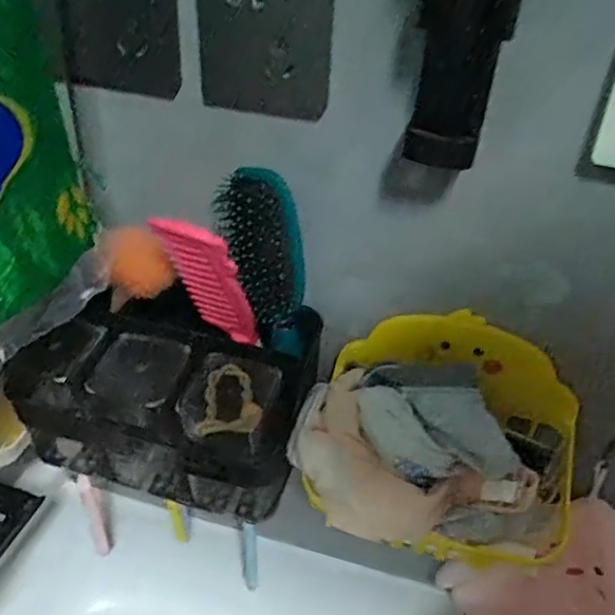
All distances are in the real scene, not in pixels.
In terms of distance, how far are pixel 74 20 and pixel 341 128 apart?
0.20 metres

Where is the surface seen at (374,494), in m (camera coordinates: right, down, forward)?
(0.046, 0.128, 0.436)

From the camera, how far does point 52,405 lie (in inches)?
18.67

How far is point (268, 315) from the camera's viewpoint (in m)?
0.47

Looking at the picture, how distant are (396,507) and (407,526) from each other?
1.7cm

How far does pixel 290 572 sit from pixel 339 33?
530 mm

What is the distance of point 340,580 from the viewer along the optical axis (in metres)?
0.66

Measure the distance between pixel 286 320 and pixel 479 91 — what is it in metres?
0.20

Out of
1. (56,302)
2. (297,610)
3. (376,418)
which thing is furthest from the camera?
(297,610)

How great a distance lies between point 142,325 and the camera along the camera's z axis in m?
0.49

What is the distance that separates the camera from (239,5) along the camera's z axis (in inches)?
15.66

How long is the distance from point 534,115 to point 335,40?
6.00 inches

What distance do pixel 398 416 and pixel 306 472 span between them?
0.256 ft

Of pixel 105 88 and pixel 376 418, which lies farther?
pixel 105 88

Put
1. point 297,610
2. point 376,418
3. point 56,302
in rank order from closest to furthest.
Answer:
1. point 56,302
2. point 376,418
3. point 297,610

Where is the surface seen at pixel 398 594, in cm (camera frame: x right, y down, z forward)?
(9.4, 29.4, 65.2)

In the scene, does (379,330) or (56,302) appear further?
(379,330)

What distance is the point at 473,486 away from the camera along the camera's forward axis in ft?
1.42

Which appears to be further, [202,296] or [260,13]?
[202,296]

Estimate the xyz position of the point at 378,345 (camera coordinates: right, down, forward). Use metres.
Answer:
(0.056, 0.030, 0.502)

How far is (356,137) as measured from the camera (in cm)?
45.1

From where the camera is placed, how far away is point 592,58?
391 mm

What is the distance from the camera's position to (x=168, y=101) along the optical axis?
464 millimetres
